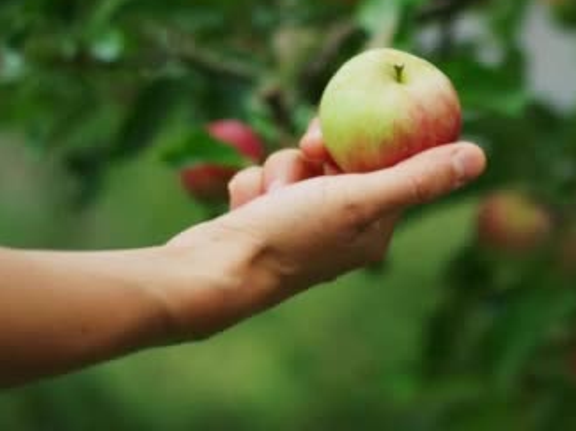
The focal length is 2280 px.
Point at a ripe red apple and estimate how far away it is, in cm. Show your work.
Position in the image: (387, 110)
Opposite edges: (323, 126), (456, 93)
Span in pixels = √((456 − 323)² + (126 − 93)²) = 137 px
Actual span ≈ 6.5 cm
Depth = focal length × actual span / span in pixels = 2280 × 6.5 / 137 = 108.2 cm
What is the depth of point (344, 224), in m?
0.96
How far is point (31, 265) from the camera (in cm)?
88.3
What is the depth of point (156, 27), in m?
1.55
